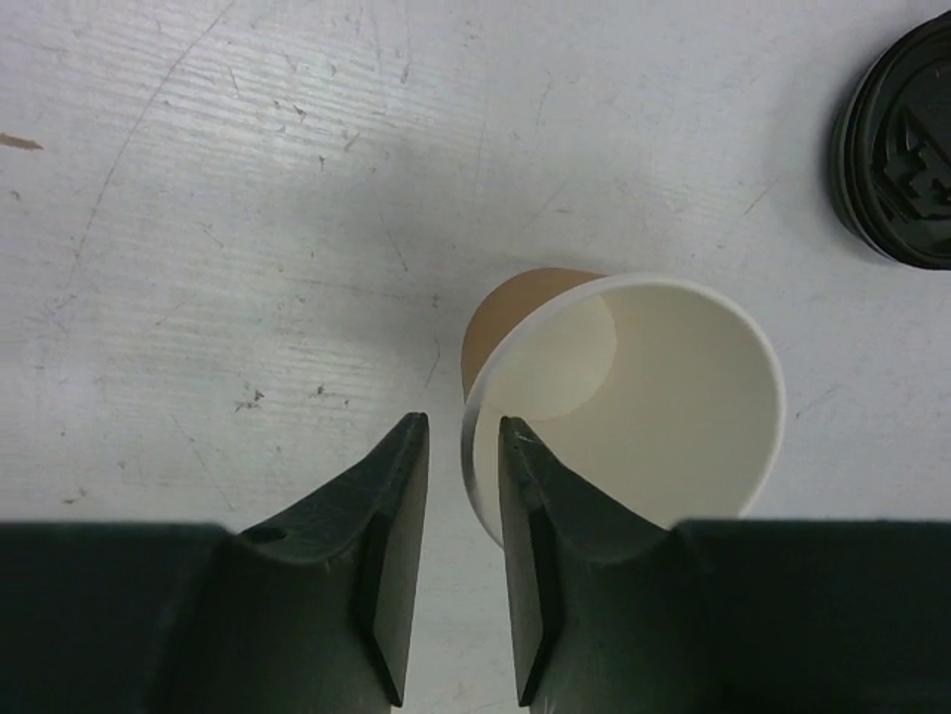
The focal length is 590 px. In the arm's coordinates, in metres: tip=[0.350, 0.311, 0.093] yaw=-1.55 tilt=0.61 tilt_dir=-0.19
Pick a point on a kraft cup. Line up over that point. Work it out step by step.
Kraft cup: at (645, 378)
Going straight down, the gripper lands at: (434, 346)
Offset right in the image ≈ 0.072 m
Offset up in the image ≈ -0.004 m
Image right, in the arm's axes = (cos(yaw), sin(yaw)) = (cos(-1.55), sin(-1.55)) = (0.021, -1.000)
Image up, in the arm's axes = (-sin(yaw), cos(yaw)) = (1.000, 0.021)
Move = offset right × image right + offset up × image up = 0.072 × (0.021, -1.000) + (-0.004) × (1.000, 0.021) = (-0.002, -0.072) m
New position = tip + move = (0.350, 0.311) + (-0.002, -0.072) = (0.348, 0.239) m
Distance to move = √((-0.002)² + (-0.072)²) = 0.072 m
Lined up before moving (within 0.02 m)? 0.072 ≥ 0.02, so no
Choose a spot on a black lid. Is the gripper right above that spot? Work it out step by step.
Black lid: at (893, 130)
Going straight down, the gripper lands at: (434, 346)
Offset right in the image ≈ 0.171 m
Offset up in the image ≈ 0.081 m
Image right, in the arm's axes = (cos(yaw), sin(yaw)) = (cos(-1.55), sin(-1.55)) = (0.021, -1.000)
Image up, in the arm's axes = (-sin(yaw), cos(yaw)) = (1.000, 0.021)
Move = offset right × image right + offset up × image up = 0.171 × (0.021, -1.000) + 0.081 × (1.000, 0.021) = (0.085, -0.169) m
New position = tip + move = (0.350, 0.311) + (0.085, -0.169) = (0.435, 0.142) m
Distance to move = √(0.085² + (-0.169)²) = 0.189 m
Lined up (within 0.02 m)? 0.189 ≥ 0.02, so no
